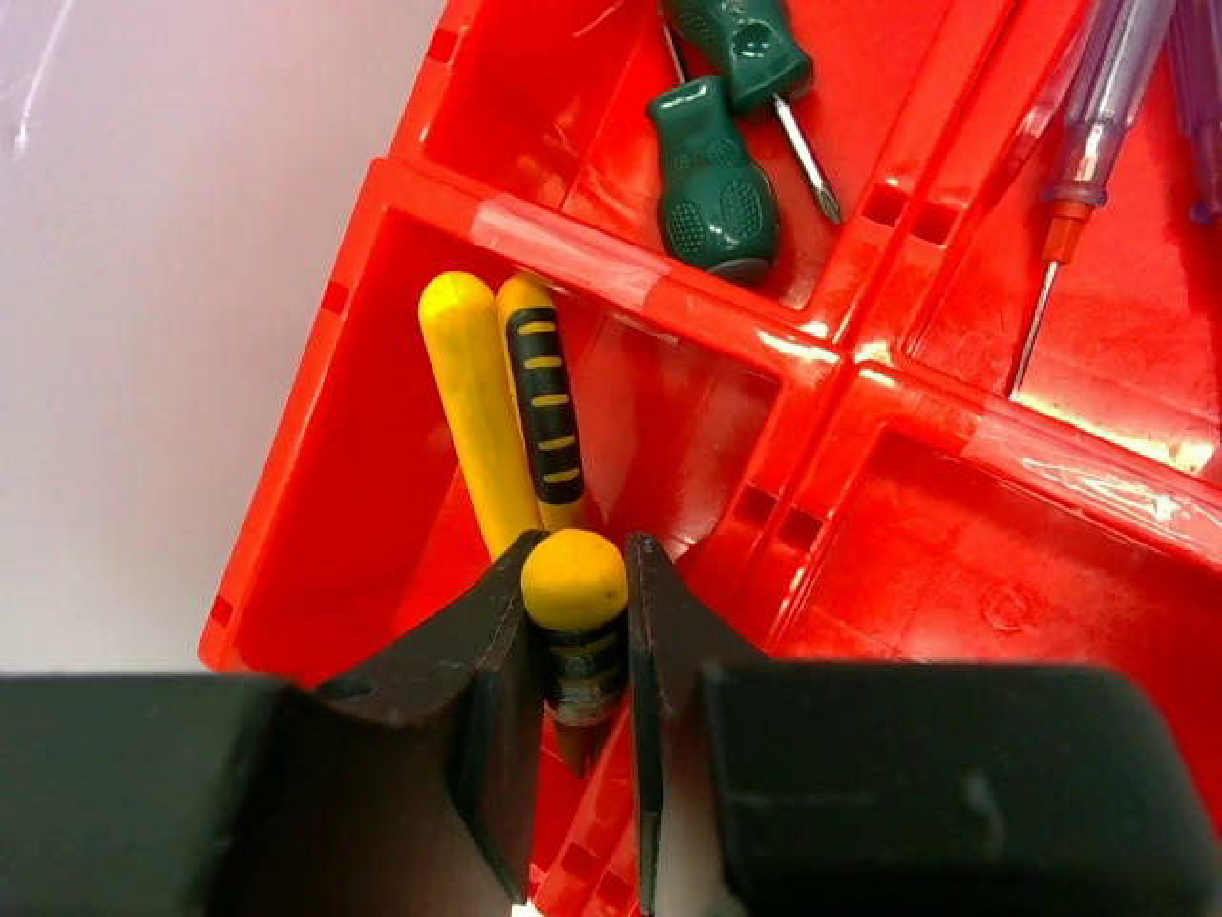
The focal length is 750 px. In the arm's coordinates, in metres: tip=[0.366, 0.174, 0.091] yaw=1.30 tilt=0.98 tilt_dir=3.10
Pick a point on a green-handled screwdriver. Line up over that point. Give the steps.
Green-handled screwdriver: at (745, 37)
Going straight down, the gripper lands at: (688, 536)
Error right in the picture ≈ 0.024 m
Error up in the picture ≈ 0.136 m
Picture right, in the arm's axes = (cos(yaw), sin(yaw)) = (cos(1.30), sin(1.30)) = (0.267, 0.964)
Picture up, in the arm's axes = (-sin(yaw), cos(yaw)) = (-0.964, 0.267)
Move = error right * picture right + error up * picture up = 0.024 * (0.267, 0.964) + 0.136 * (-0.964, 0.267) = (-0.125, 0.059) m
Target = tip + move = (0.366, 0.174) + (-0.125, 0.059) = (0.241, 0.233) m
Length of the move = sqrt((-0.125)^2 + 0.059^2) = 0.138 m
Lined up already (within 0.02 m)? 0.138 >= 0.02, so no
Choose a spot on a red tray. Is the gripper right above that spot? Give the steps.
Red tray: at (812, 434)
Going straight down, the gripper lands at: (688, 536)
Error right in the picture ≈ 0.044 m
Error up in the picture ≈ 0.022 m
Picture right, in the arm's axes = (cos(yaw), sin(yaw)) = (cos(1.30), sin(1.30)) = (0.267, 0.964)
Picture up, in the arm's axes = (-sin(yaw), cos(yaw)) = (-0.964, 0.267)
Move = error right * picture right + error up * picture up = 0.044 * (0.267, 0.964) + 0.022 * (-0.964, 0.267) = (-0.009, 0.048) m
Target = tip + move = (0.366, 0.174) + (-0.009, 0.048) = (0.357, 0.222) m
Length of the move = sqrt((-0.009)^2 + 0.048^2) = 0.049 m
Lined up (within 0.02 m)? 0.049 >= 0.02, so no
